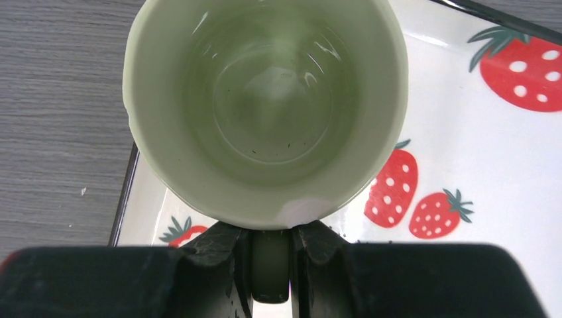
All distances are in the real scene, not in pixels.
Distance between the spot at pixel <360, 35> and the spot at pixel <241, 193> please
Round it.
0.07 m
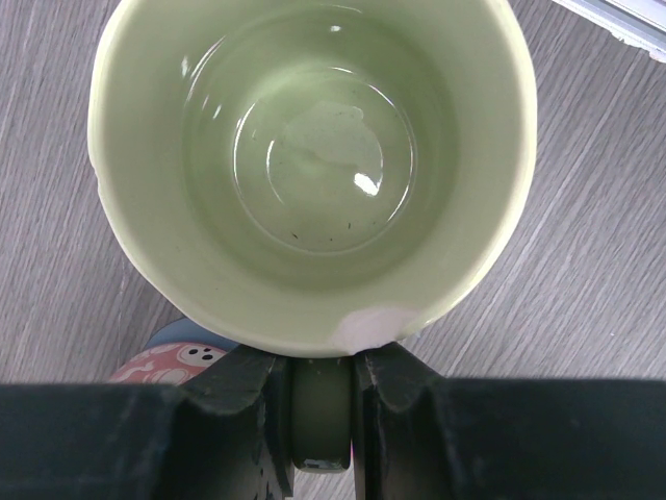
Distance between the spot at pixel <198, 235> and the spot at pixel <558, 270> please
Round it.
0.15 m
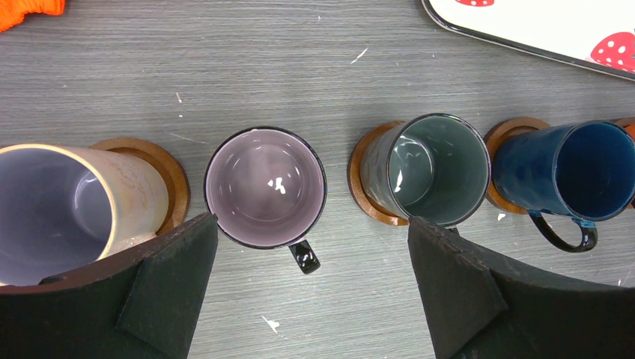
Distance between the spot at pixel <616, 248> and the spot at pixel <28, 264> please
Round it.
0.59 m
